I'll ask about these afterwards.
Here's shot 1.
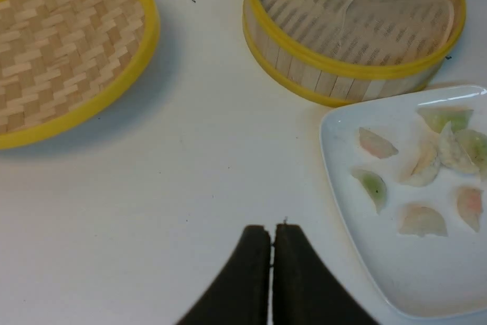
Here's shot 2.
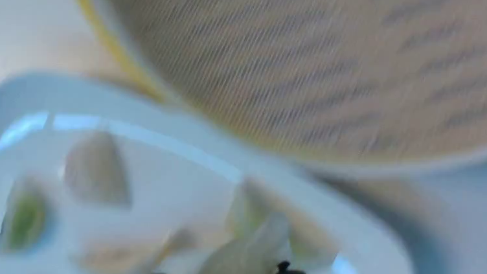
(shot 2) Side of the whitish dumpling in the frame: left.
